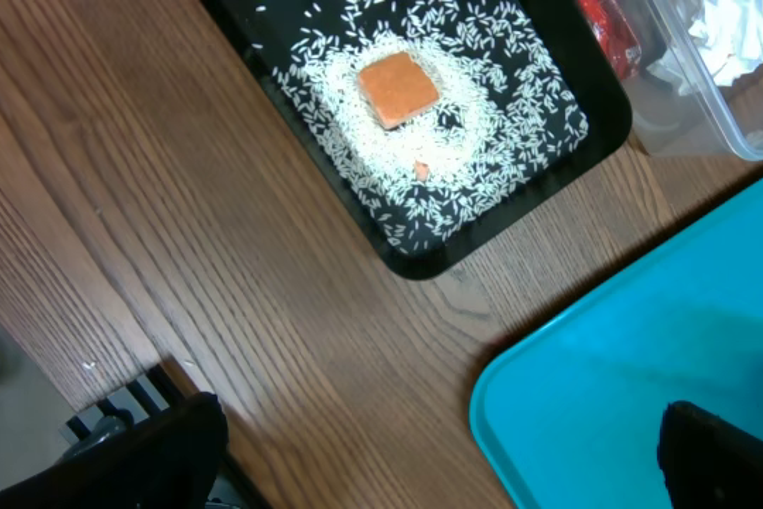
### how far ahead along the gripper direction is the black tray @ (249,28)
Reply in plain English.
Depth-wise, along the approach, the black tray lies in front of the fingers by 9.7 in.

### wrist cam: the black tray above or below the jaws' center line, how far
Reply in plain English.
In the gripper frame, the vertical correction needed to align with the black tray is 2.9 in up.

### quick check: the black tray left or right of the tool tip
Reply in plain English.
The black tray lies to the gripper's left.

